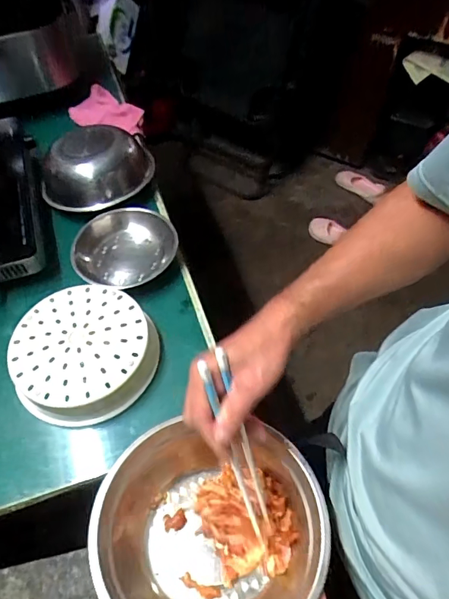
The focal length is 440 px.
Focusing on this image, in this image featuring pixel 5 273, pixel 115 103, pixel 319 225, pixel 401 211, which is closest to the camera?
pixel 401 211

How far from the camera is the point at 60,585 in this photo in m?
0.51

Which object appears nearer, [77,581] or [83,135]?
[77,581]

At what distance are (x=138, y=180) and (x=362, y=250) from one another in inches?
22.22

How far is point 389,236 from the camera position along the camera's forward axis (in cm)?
41.8

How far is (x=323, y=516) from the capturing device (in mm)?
448

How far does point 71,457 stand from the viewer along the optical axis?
0.56 m

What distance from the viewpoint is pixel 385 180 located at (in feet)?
7.33

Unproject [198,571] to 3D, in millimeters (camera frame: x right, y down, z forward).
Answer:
(-28, 292, 471)

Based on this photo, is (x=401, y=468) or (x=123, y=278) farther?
(x=123, y=278)

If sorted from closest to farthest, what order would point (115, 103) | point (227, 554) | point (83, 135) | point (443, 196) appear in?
point (443, 196)
point (227, 554)
point (83, 135)
point (115, 103)

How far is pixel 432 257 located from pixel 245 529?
34.2 centimetres

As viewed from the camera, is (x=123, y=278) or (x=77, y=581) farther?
(x=123, y=278)

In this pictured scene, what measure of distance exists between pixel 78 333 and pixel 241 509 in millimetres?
314

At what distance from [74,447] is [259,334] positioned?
330mm

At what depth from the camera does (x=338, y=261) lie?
1.365 ft

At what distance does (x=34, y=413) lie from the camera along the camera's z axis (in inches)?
23.39

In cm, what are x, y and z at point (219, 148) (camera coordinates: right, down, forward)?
(-3.2, -88.1, 255.6)

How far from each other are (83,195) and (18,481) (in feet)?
1.65

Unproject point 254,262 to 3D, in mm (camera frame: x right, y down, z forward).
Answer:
(141, -171, 2059)

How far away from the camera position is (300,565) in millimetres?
455

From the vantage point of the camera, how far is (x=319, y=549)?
43.2 centimetres

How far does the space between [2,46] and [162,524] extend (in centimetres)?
101.3
